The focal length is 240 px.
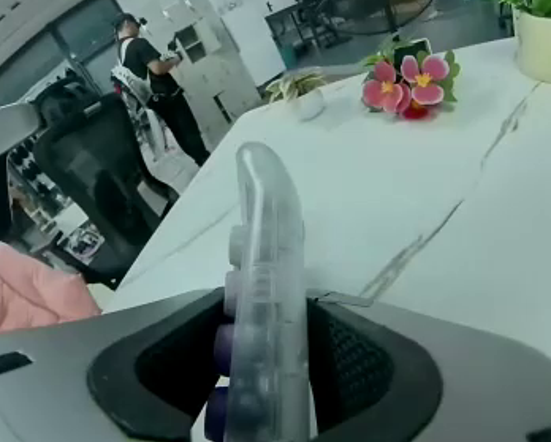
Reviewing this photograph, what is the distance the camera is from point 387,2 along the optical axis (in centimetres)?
79.1

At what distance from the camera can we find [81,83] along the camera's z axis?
24.40 inches

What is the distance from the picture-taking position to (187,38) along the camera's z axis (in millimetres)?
2133

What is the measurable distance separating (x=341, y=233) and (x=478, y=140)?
16.3cm

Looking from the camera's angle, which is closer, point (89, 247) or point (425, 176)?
point (425, 176)

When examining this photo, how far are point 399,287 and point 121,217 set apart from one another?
975 mm

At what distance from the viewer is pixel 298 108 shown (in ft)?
1.136

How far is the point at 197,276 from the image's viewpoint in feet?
0.778

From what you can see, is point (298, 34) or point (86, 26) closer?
point (86, 26)

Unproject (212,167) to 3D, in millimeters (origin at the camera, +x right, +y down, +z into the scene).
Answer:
(-108, -91, 396)

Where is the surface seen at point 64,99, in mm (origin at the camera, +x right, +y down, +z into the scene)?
(-719, -377, 570)

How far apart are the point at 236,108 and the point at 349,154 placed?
2951mm

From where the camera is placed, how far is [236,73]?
259.3cm

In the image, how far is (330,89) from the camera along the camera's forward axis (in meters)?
0.416

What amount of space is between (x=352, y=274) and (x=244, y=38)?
3186 millimetres

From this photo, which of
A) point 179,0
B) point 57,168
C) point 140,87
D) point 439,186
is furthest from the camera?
point 179,0

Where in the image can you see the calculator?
[260,238]

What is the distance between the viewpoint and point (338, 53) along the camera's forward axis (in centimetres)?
230.9
